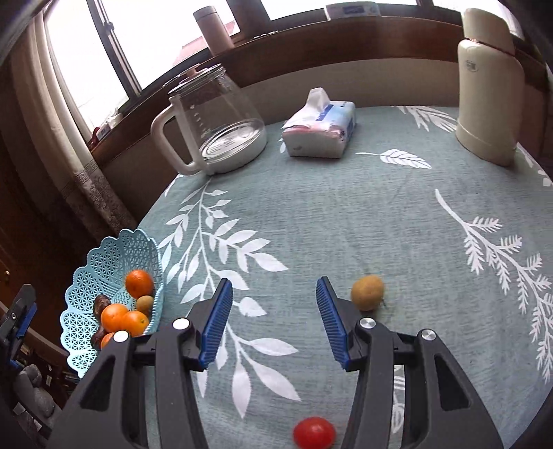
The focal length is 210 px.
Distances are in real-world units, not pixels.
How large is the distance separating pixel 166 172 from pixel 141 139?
166 millimetres

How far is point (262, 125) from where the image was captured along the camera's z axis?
1.249ft

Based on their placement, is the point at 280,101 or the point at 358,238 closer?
the point at 358,238

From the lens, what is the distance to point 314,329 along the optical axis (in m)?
0.16

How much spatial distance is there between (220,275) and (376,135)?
316mm

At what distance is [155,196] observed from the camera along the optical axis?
0.82 m

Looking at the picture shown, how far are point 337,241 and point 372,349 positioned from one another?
5.89 inches

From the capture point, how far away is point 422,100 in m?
0.38

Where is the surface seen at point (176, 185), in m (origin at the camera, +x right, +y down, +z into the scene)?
(-0.207, -0.081, 0.405)

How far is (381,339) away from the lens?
6.4cm

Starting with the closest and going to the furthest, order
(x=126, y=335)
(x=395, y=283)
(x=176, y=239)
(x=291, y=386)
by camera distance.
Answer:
(x=126, y=335), (x=291, y=386), (x=395, y=283), (x=176, y=239)

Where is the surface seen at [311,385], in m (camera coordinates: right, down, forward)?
(0.027, 0.121, 0.126)

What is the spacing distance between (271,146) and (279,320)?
320mm

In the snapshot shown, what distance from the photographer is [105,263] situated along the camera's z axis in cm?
25.3

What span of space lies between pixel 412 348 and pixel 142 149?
87.8 centimetres

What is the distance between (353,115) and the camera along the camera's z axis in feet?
1.05

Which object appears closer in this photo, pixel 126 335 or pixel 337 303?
pixel 126 335

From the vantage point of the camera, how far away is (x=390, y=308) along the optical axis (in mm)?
146

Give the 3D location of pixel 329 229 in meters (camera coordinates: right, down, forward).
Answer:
(0.055, 0.005, 0.217)

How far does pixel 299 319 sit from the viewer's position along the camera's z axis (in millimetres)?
167

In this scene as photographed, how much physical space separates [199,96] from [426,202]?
364 millimetres

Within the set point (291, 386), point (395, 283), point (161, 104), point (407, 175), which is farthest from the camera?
point (161, 104)

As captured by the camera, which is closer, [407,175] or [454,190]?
[454,190]
